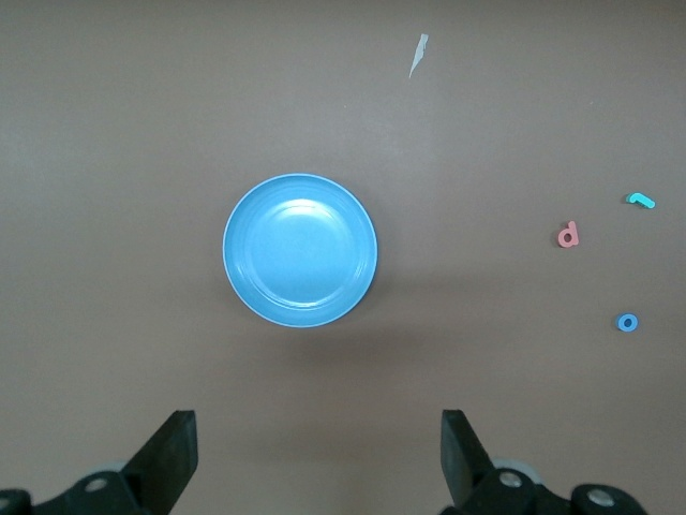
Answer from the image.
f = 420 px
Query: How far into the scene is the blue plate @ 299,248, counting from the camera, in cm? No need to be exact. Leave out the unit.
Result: 55
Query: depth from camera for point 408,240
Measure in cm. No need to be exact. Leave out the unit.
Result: 55
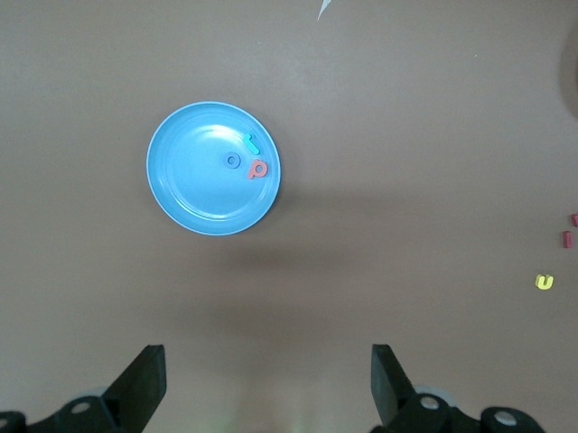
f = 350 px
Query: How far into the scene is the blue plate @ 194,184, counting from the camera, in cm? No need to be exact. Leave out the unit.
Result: 54
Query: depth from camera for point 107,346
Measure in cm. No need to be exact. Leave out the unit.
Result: 62
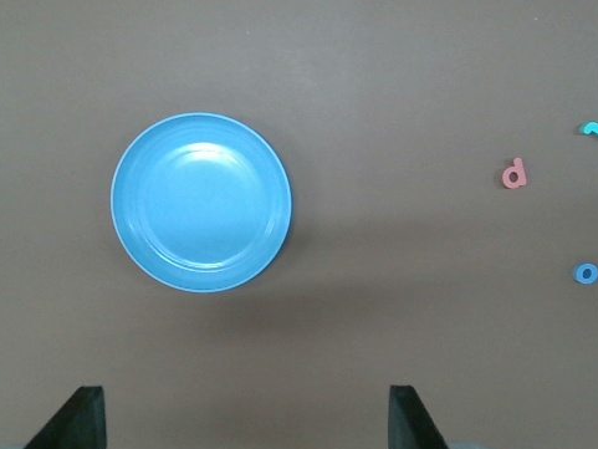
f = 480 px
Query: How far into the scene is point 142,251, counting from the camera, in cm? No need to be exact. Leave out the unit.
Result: 53
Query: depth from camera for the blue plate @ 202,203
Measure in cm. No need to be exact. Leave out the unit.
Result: 54
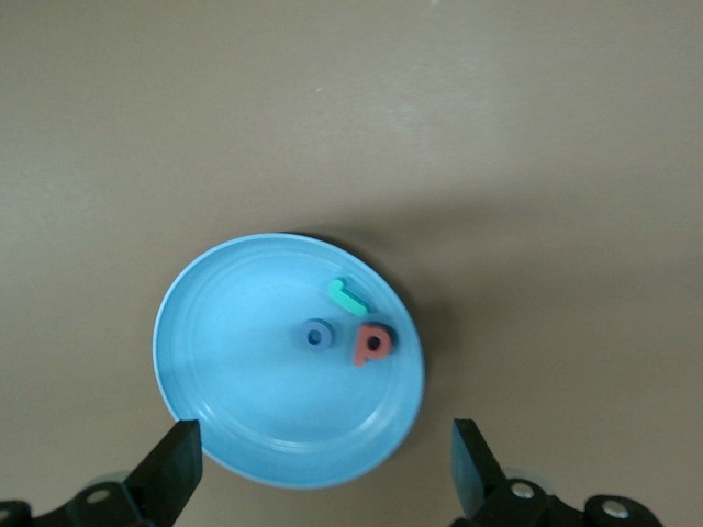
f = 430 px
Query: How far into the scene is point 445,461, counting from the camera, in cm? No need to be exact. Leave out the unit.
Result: 33
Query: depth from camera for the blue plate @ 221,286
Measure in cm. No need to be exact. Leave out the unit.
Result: 31
